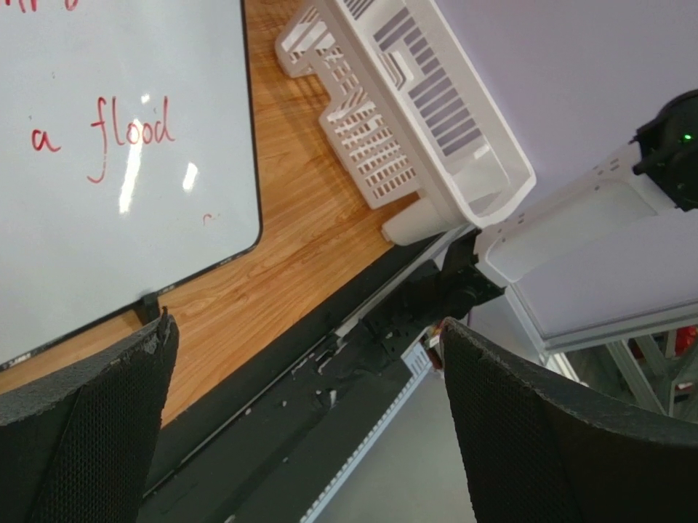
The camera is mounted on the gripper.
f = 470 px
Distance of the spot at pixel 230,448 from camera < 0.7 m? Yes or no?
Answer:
yes
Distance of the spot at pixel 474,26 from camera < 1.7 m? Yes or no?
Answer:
yes
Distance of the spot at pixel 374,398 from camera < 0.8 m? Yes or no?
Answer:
yes
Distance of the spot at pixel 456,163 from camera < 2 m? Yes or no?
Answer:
yes
